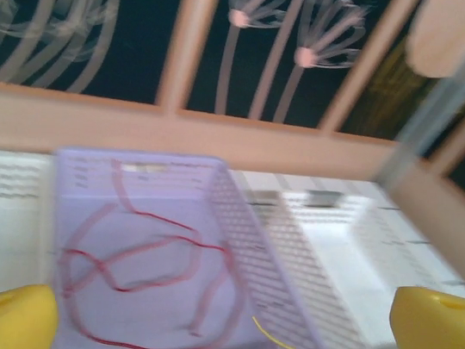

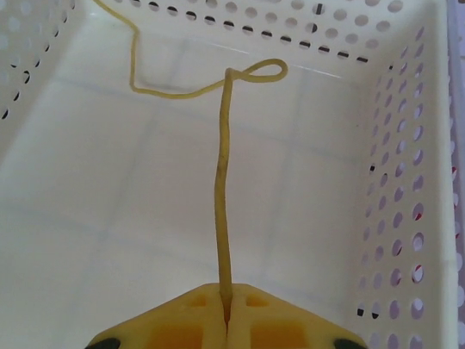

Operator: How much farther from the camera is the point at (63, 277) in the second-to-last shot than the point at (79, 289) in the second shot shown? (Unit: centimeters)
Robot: 19.6
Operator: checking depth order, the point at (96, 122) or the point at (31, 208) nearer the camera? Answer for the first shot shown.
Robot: point at (31, 208)
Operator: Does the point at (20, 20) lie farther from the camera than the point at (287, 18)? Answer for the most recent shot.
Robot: no
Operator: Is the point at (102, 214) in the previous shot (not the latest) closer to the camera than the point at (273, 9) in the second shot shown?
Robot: no
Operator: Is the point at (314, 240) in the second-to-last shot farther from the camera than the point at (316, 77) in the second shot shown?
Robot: yes
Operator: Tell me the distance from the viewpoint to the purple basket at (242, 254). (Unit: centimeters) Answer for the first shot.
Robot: 48.6
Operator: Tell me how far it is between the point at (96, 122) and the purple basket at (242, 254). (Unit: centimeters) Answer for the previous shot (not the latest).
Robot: 31.2
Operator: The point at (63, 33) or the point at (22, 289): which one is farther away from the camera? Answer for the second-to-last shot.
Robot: point at (63, 33)
